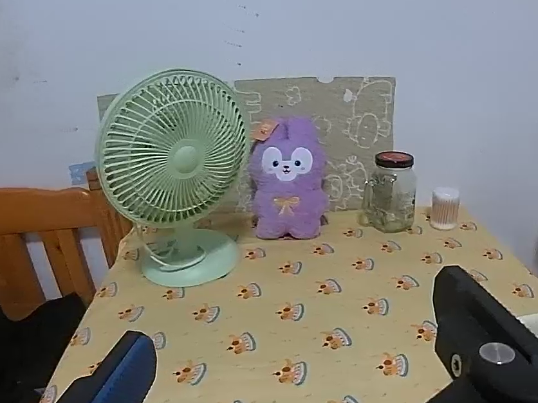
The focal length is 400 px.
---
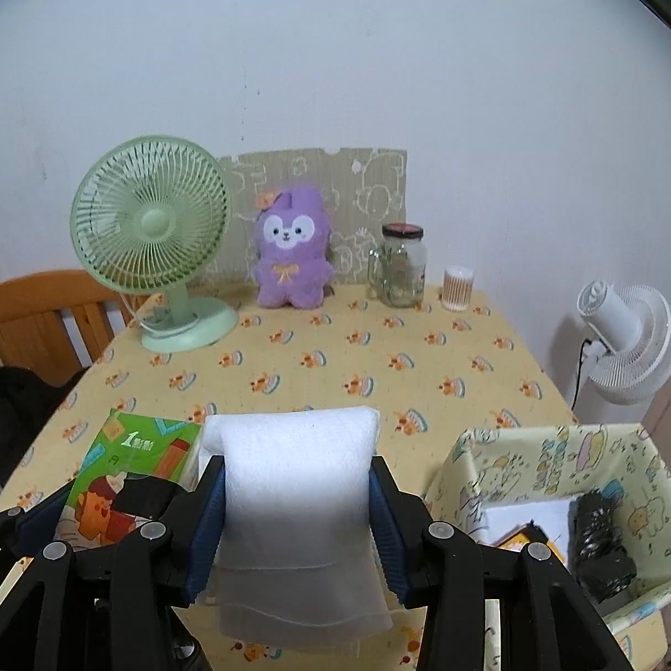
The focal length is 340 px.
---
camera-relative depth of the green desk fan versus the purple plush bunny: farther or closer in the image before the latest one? Closer.
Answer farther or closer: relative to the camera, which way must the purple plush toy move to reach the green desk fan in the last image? Closer.
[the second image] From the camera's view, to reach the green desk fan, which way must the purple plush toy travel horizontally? Left.
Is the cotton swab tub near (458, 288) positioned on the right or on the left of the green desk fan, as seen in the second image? Right.
